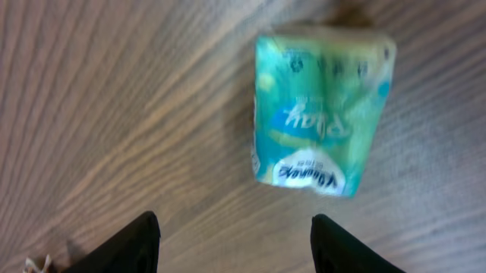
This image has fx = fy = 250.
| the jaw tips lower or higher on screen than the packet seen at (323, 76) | lower |
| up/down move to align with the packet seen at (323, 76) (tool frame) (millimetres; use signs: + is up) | 52 |
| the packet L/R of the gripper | right |
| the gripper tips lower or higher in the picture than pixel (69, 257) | higher |
